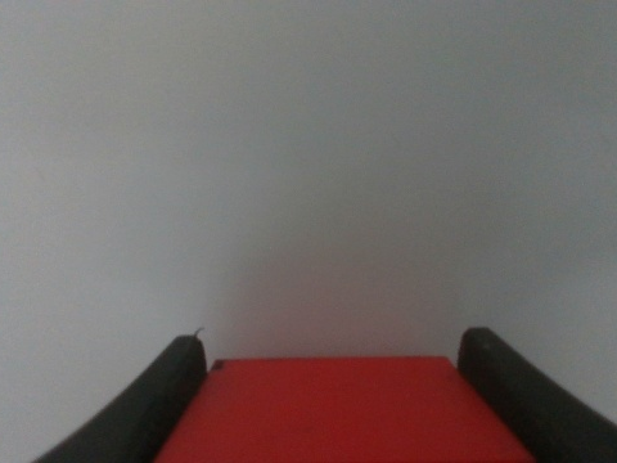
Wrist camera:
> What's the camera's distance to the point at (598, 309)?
around 0.15 meters
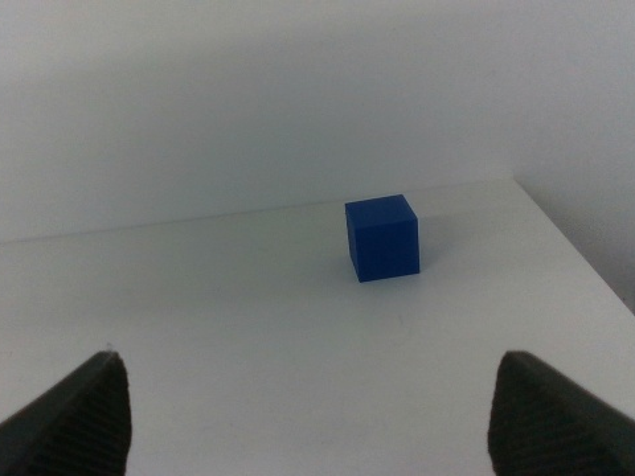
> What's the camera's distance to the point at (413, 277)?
around 0.50 meters
